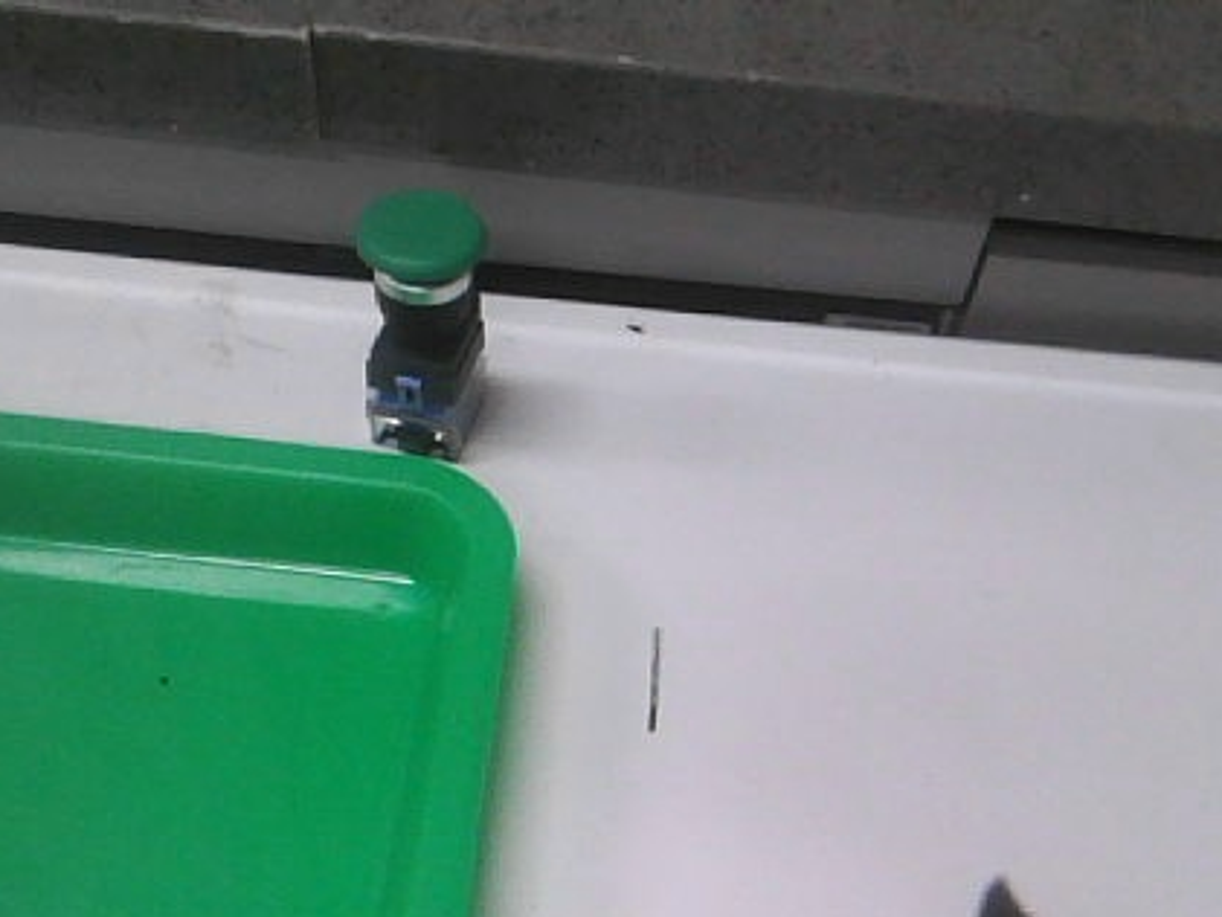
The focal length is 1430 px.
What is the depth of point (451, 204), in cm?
42.5
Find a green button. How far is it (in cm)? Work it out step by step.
Position in the image: (416, 233)
Edge pixels: (358, 236), (486, 236)
Span in pixels = 486 - 358 = 128 px
True span: about 3.7 cm
Distance from the camera = focal length * true span / span in pixels = 1430 * 3.7 / 128 = 41.3 cm
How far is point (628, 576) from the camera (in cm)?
43.9
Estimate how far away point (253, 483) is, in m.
0.41
